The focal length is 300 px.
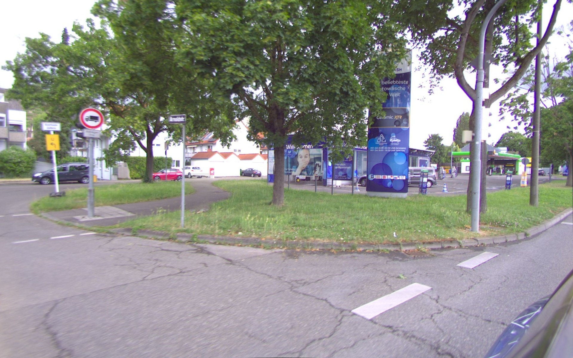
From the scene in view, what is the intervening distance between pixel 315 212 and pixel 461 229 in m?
3.85

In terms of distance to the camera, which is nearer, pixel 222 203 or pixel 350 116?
pixel 350 116

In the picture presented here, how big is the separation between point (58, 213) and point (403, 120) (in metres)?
14.8

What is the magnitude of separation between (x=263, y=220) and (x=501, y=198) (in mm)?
13517

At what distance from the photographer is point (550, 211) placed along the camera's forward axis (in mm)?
10424

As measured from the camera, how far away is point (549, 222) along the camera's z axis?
8.98 m

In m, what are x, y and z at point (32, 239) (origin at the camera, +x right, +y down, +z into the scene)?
(-5.19, 1.27, 6.15)

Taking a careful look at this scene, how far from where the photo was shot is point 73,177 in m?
26.1

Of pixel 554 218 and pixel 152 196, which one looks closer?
pixel 554 218

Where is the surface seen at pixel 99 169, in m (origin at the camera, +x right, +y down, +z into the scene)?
(-26.00, -0.78, 42.11)

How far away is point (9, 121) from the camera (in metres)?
39.2

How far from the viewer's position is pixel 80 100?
14516 mm

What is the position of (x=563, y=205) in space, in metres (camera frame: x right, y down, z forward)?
(12.87, 1.30, 13.57)

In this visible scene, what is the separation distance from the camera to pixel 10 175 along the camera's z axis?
27.8 m

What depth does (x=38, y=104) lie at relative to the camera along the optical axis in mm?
16624

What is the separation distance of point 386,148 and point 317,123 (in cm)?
519

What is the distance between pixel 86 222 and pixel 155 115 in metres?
10.7

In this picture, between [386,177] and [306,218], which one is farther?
[386,177]

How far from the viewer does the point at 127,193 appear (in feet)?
41.0

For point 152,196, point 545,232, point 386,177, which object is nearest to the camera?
point 545,232

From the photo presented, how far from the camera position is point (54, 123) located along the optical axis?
12.0m

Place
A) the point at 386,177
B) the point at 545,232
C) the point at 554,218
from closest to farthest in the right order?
the point at 545,232
the point at 554,218
the point at 386,177

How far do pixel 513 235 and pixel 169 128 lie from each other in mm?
18833
